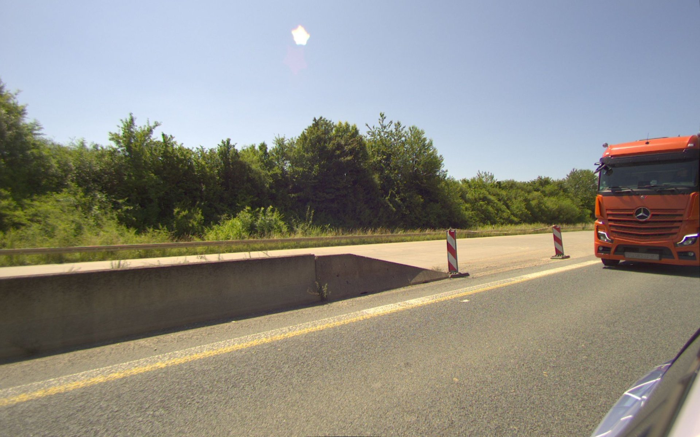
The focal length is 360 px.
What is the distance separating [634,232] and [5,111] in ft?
109

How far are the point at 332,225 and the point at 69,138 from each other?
73.2ft

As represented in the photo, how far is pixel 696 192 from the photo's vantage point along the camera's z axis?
9345 millimetres

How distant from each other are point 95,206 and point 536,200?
204ft

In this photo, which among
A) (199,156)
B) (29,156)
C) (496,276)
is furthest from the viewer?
(199,156)

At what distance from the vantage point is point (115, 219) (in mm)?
23176

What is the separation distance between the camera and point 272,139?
39.0 m

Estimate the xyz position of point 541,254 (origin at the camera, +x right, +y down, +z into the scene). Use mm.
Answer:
(8492, 1656, 15672)

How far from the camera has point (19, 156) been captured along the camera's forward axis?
996 inches

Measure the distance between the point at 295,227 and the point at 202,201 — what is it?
26.7 feet

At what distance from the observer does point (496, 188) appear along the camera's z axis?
60912 mm

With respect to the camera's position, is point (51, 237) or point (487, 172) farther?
point (487, 172)

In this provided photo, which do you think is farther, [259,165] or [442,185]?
[442,185]

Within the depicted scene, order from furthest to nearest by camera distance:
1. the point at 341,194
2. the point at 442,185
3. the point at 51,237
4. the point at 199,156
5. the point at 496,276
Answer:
the point at 442,185
the point at 341,194
the point at 199,156
the point at 51,237
the point at 496,276

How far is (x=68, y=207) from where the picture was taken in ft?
73.7

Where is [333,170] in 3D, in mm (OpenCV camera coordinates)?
(-1280, -4358, 37378)

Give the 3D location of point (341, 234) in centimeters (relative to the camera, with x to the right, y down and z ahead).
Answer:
(-36, 161, 3009)

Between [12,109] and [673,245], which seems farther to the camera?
[12,109]

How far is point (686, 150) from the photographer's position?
9.66 metres

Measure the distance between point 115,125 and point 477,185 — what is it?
49.3 m

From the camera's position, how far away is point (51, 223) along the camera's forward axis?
66.1ft

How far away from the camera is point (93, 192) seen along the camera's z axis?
2474 centimetres

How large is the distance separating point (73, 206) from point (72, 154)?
4.75 metres
